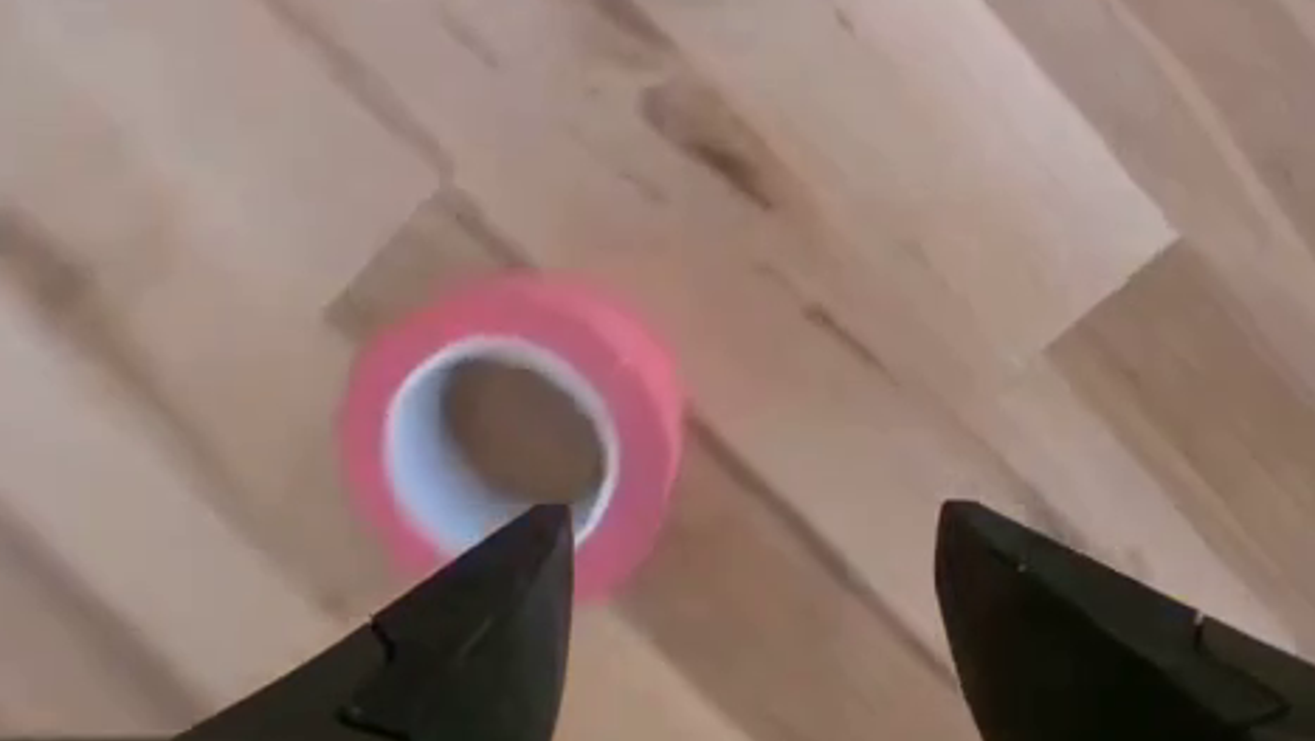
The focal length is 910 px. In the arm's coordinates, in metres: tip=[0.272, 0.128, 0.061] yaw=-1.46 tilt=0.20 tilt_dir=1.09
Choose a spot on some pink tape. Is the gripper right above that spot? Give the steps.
Pink tape: at (508, 440)
Where the gripper would land: (794, 388)
Offset right in the picture ≈ -0.058 m
Offset up in the picture ≈ -0.013 m
Picture right, in the arm's axes = (cos(yaw), sin(yaw)) = (cos(-1.46), sin(-1.46)) = (0.111, -0.994)
Picture up, in the arm's axes = (-sin(yaw), cos(yaw)) = (0.994, 0.111)
Move = offset right × picture right + offset up × picture up = -0.058 × (0.111, -0.994) + (-0.013) × (0.994, 0.111) = (-0.019, 0.056) m
Target = tip + move = (0.272, 0.128) + (-0.019, 0.056) = (0.253, 0.184) m
Length of the move = √((-0.019)² + 0.056²) = 0.059 m
Lined up (within 0.02 m)? 0.059 ≥ 0.02, so no
